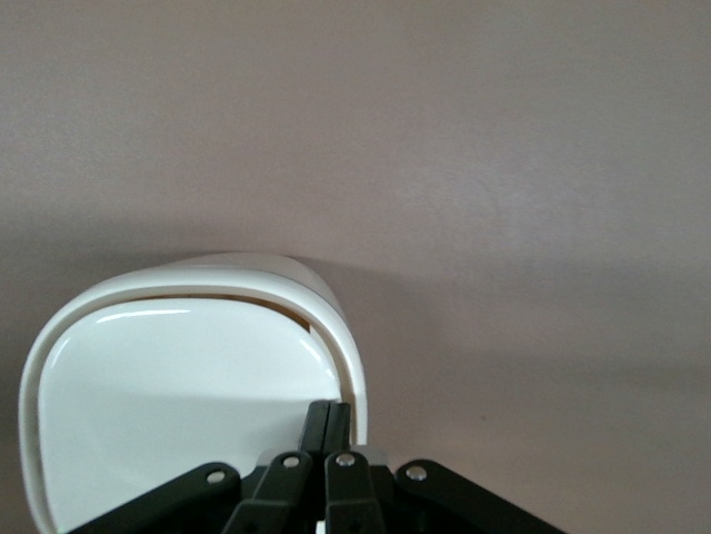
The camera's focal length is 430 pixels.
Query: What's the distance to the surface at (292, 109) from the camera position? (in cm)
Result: From the lens, the surface at (292, 109) is about 27.7 cm away.
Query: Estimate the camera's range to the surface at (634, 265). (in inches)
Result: The z-distance from the camera to the surface at (634, 265) is 12.3 in.
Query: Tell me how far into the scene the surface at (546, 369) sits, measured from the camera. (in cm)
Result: Looking through the camera, the surface at (546, 369) is about 31.9 cm away.
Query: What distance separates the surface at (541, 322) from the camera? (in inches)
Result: The surface at (541, 322) lies at roughly 12.3 in from the camera.
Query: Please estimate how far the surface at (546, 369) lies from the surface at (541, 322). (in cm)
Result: Measured in 3D, the distance from the surface at (546, 369) to the surface at (541, 322) is 3.8 cm.
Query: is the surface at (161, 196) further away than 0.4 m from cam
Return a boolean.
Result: False
